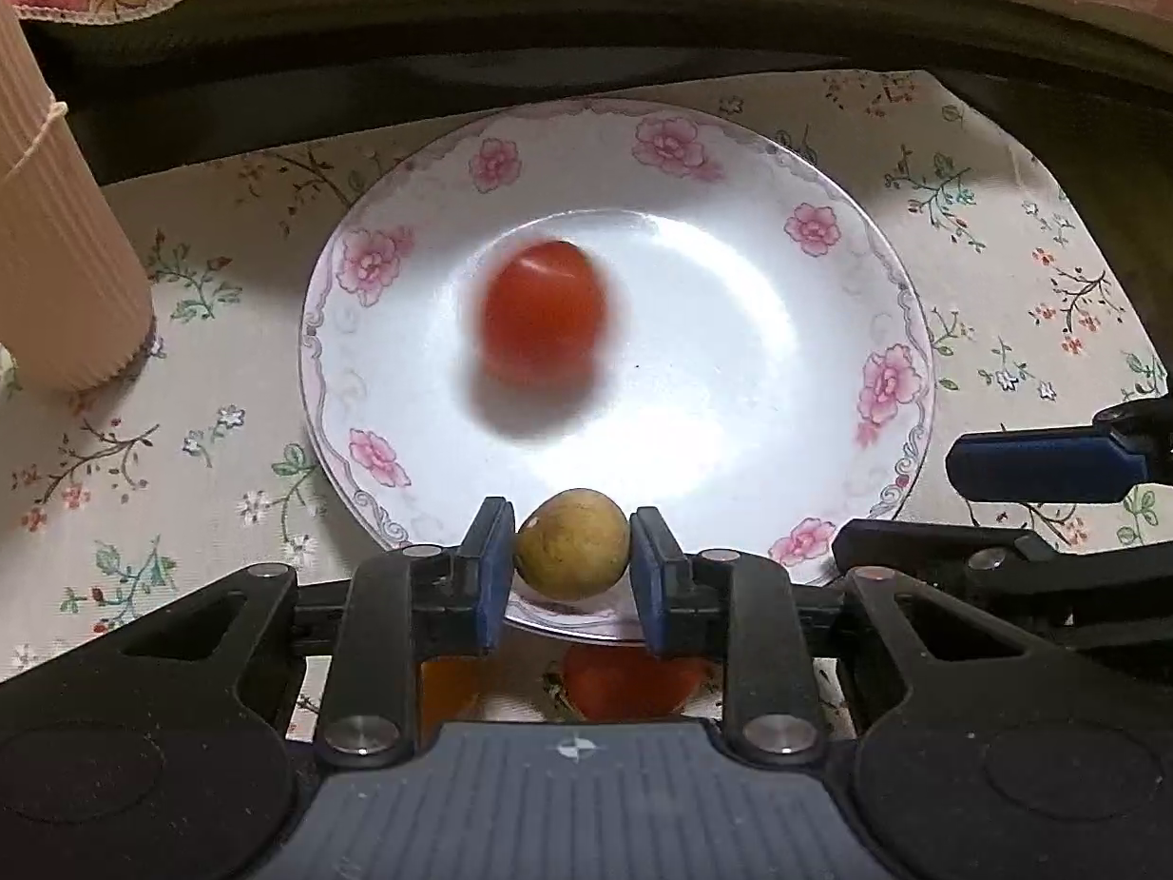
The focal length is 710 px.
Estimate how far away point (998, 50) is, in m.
0.26
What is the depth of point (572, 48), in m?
0.23
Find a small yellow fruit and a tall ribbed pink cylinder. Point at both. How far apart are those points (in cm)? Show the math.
Small yellow fruit: pixel (574, 540), depth ≈ 13.9 cm
Tall ribbed pink cylinder: pixel (19, 262), depth ≈ 15.3 cm
Difference in the image plane ≈ 16.8 cm
Depth difference = 15.3 - 13.9 = 1.4 cm
Total distance = √(difference in the image plane² + depth difference²) = √(16.8² + 1.4²) = 16.9 cm
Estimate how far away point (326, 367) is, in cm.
18.6
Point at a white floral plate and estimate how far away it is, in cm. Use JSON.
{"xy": [759, 399], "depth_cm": 21.2}
